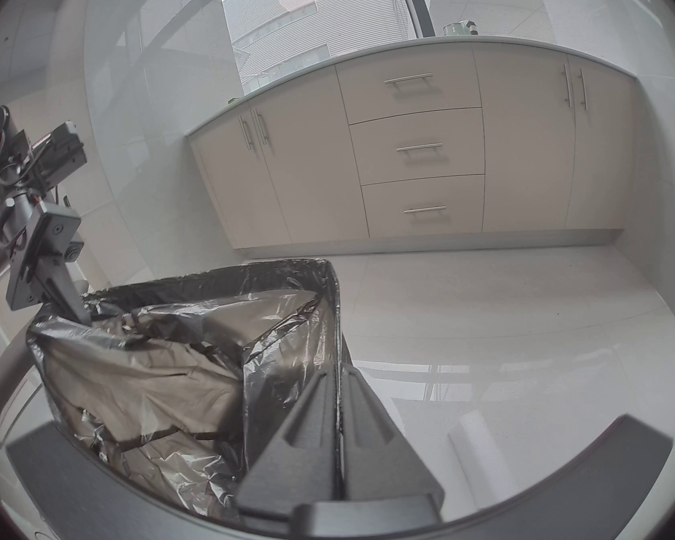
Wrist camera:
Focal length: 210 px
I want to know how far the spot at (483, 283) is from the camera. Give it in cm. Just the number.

63.4

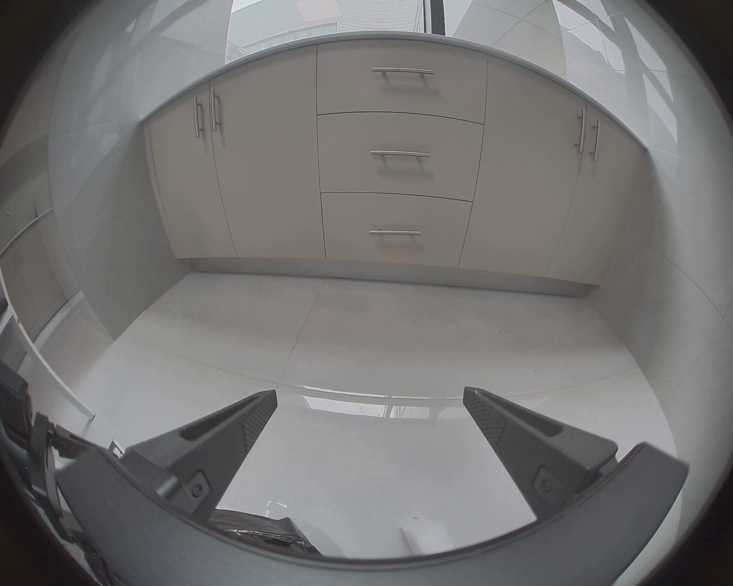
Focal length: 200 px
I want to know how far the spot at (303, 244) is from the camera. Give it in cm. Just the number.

64.1

